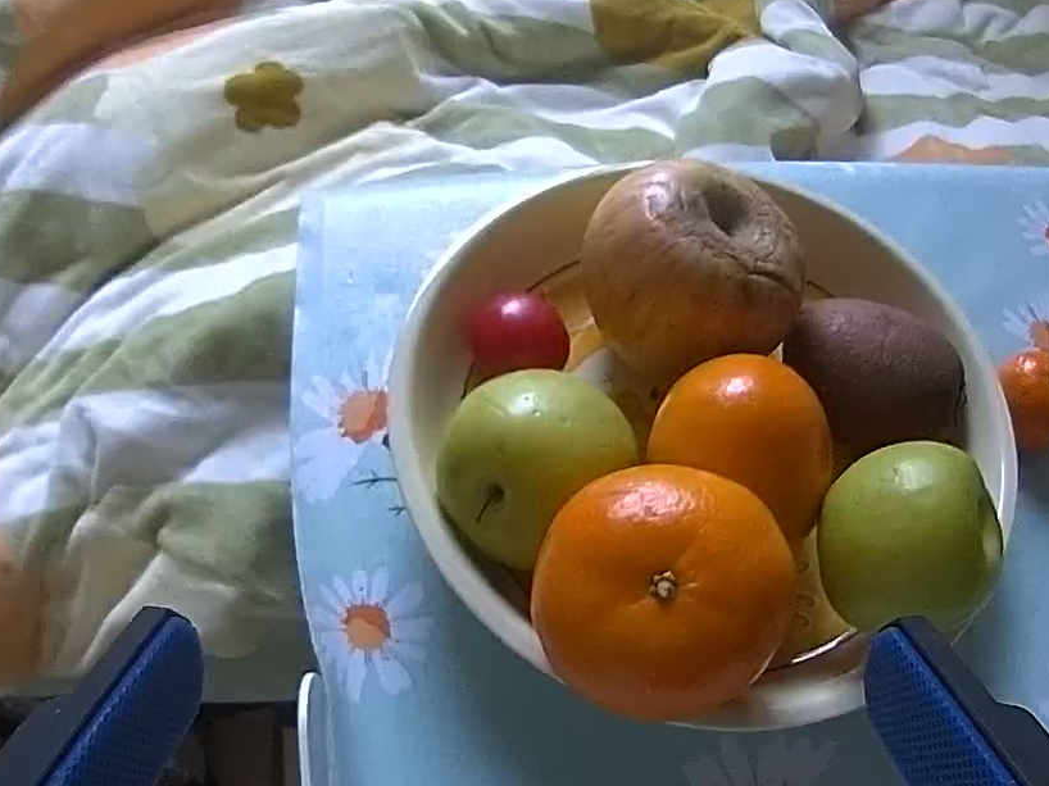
Please compute the straight-line distance between the wrinkled brown apple seen at (695, 275) and the small red fruit seen at (511, 332).
A) 3.1 centimeters B) 4.4 centimeters C) 6.2 centimeters
C)

In the real world, how wide is the mandarin seen at (667, 576)?
A) 5.6 centimeters B) 3.6 centimeters
A)

Work out which of the mandarin seen at (667, 576) and the small red fruit seen at (511, 332) is closer to the camera.
A) the small red fruit B) the mandarin
B)

